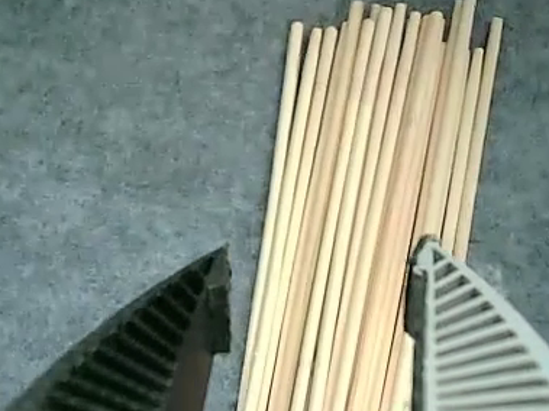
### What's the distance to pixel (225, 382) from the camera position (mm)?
280 mm

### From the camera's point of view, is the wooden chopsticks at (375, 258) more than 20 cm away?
yep

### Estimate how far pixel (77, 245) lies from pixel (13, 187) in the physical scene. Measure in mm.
39 mm

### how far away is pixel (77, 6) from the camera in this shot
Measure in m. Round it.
0.29 m

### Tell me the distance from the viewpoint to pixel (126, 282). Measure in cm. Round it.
28 cm

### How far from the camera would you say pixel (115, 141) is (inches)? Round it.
11 in

